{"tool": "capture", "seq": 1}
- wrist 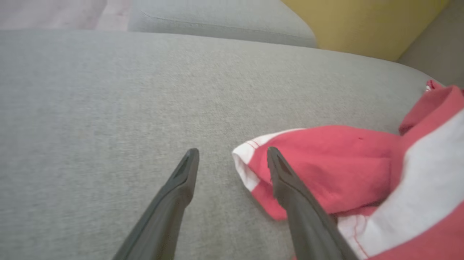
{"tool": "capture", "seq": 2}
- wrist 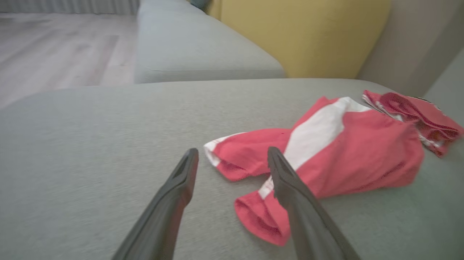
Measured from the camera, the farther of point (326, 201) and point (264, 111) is point (264, 111).
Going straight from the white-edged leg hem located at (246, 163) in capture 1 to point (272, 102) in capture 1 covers 10.3 cm.
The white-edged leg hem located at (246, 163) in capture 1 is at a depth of 11.7 cm.
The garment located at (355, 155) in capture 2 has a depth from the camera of 20.0 cm.
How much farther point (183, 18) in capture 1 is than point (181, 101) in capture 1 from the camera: 24.4 cm.
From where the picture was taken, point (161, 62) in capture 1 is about 20.8 cm away.
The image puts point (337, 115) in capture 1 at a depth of 20.4 cm.
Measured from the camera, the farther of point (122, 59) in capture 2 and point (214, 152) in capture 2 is point (122, 59) in capture 2.
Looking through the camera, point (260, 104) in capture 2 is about 34.9 cm away.
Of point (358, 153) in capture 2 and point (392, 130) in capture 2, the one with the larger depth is point (392, 130) in capture 2.
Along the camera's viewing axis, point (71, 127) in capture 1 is 13.1 cm out.
